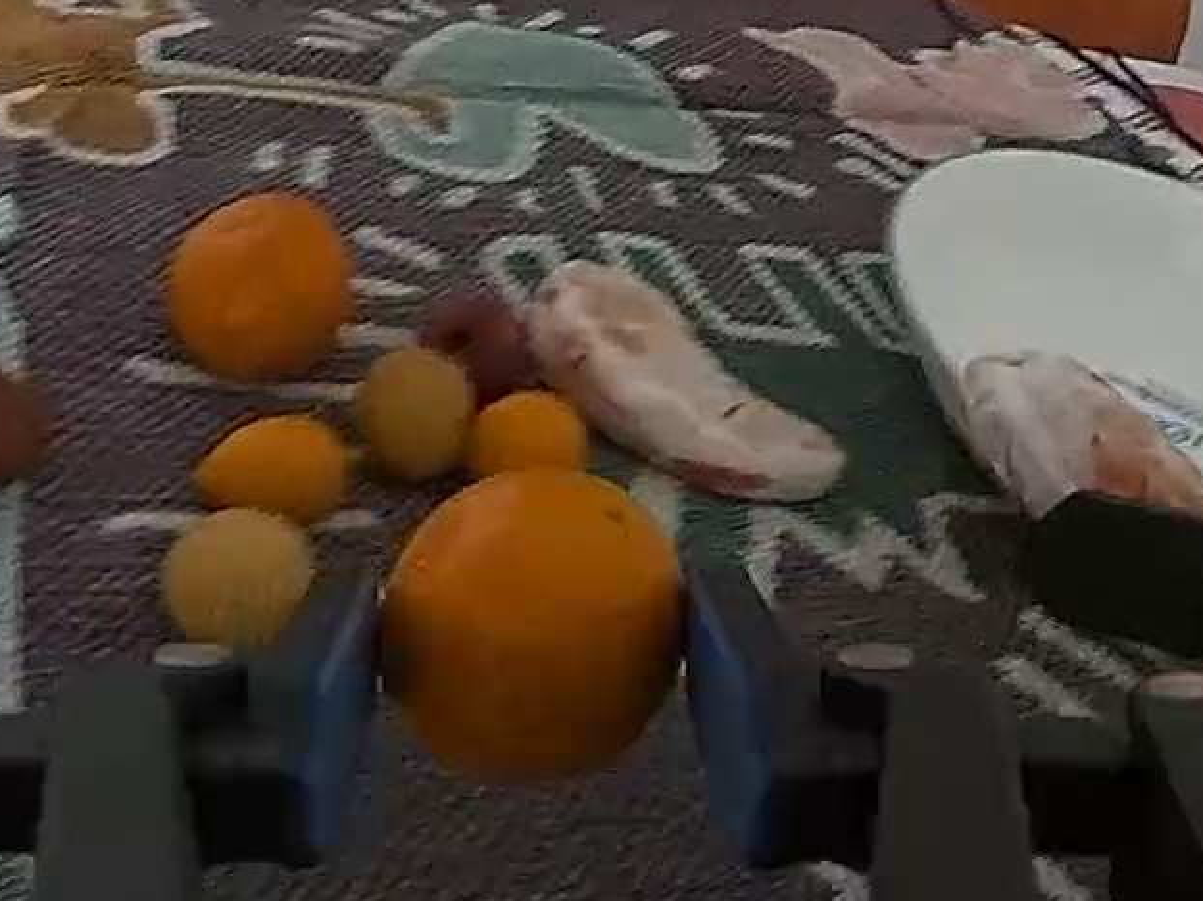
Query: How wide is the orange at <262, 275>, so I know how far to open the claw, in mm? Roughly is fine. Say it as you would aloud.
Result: Forty millimetres.
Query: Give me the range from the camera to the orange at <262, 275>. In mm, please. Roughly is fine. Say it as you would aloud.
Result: Three hundred one millimetres.
